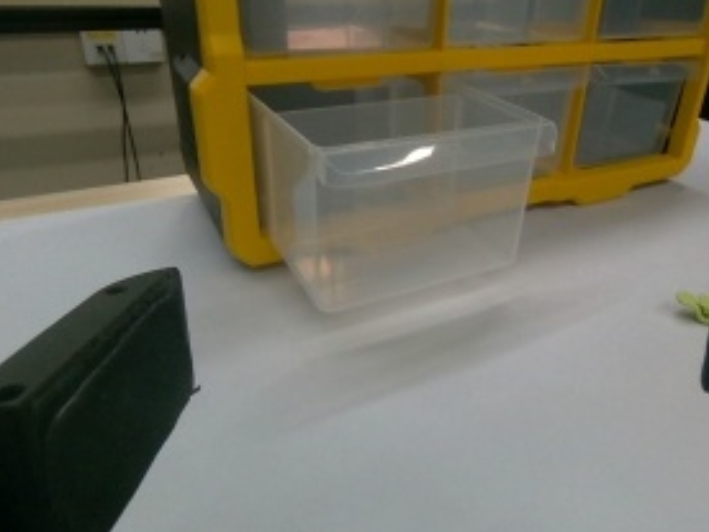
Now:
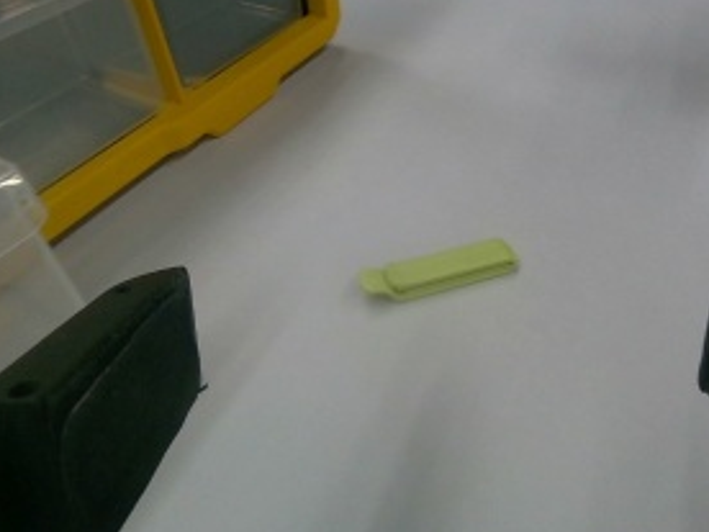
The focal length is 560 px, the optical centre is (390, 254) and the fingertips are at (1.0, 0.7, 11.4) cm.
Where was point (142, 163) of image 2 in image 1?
[530, 199]
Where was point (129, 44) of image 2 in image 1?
[558, 128]
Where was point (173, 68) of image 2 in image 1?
[574, 150]
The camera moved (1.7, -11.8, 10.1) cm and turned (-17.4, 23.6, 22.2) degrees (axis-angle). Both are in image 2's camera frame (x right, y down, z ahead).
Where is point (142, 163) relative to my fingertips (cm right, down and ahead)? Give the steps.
In image 1: (530, 199)
Lens distortion: small
With the camera's turn undone = (530, 199) rotated by (17.4, -23.6, -22.2) degrees = (232, 12)
Disparity in y = 12 − 163 = -151 px
Pixels from centre = 12 − 254 = -242 px
Depth = (focal length × move down − pixels from centre × move ahead) / disparity = (560 × (-11.8) − (-242) × 10.1) / (-151) = (-6608 − (-2444.2)) / (-151) = -4163.8 / (-151) = 27.6 cm
Right of the camera = (x − centre x) × depth / focal length = (142 − 390) × 27.6 / 560 = -12.2 cm
Down from the camera = (y − centre y) × depth / focal length = (163 − 254) × 27.6 / 560 = -4.5 cm
Offset = (right, down, depth) − fingertips = (-12.2, -4.5, 27.6) − (1.0, 0.7, 11.4) = (-13.2, -5.2, 16.2) cm
Would the fingertips close on that exact spot? no
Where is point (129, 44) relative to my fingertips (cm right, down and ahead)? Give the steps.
In image 1: (558, 128)
Lens distortion: small
With the camera's turn undone = (558, 128) rotated by (17.4, -23.6, -22.2) degrees = (230, -80)
Disparity in y = -80 − 44 = -124 px
Pixels from centre = -80 − 254 = -334 px
Depth = (focal length × move down − pixels from centre × move ahead) / disparity = (560 × (-11.8) − (-334) × 10.1) / (-124) = (-6608 − (-3373.4)) / (-124) = -3234.6 / (-124) = 26.1 cm
Right of the camera ≈ -12.3 cm
Down from the camera ≈ -9.9 cm
Offset = (right, down, depth) − fingertips = (-12.3, -9.9, 26.1) − (1.0, 0.7, 11.4) = (-13.3, -10.6, 14.7) cm
Would the fingertips close on that exact spot? no
